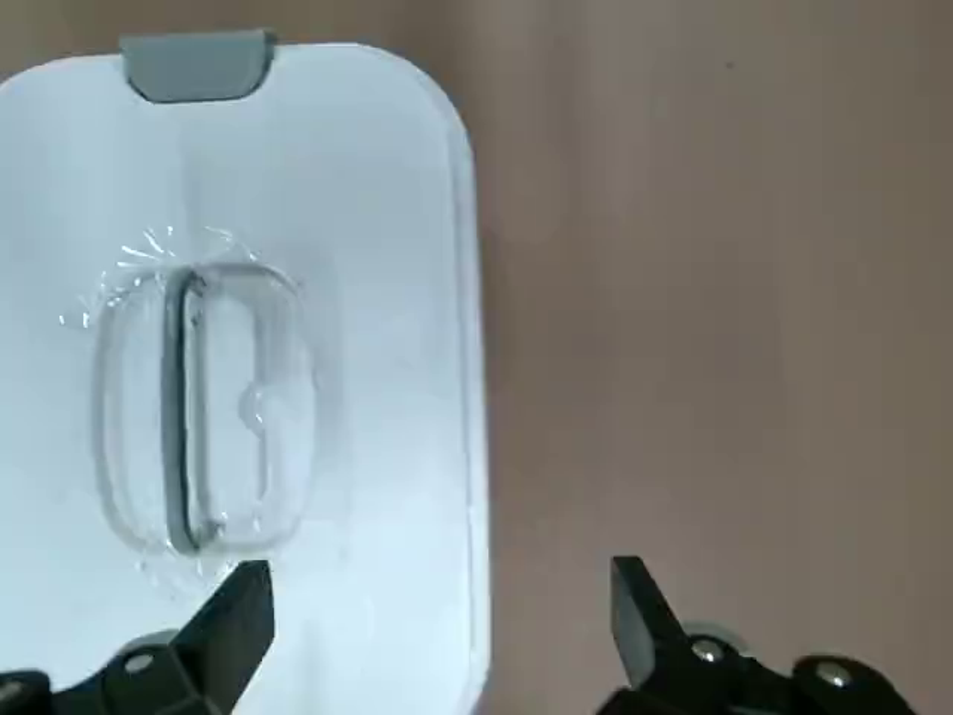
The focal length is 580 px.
* **TCP approach offset of the loop handle located at (174, 410):** 9.4 centimetres
* **the lid located at (246, 319) forward distance from tips along the approach axis:** 10.9 centimetres
* **TCP line-up move for the lid located at (246, 319):** 9.6 centimetres to the left; 6.1 centimetres up
* **lateral correction for the loop handle located at (174, 410):** left
* **Cam-frame end effector up/down to face the loop handle located at (174, 410):** up
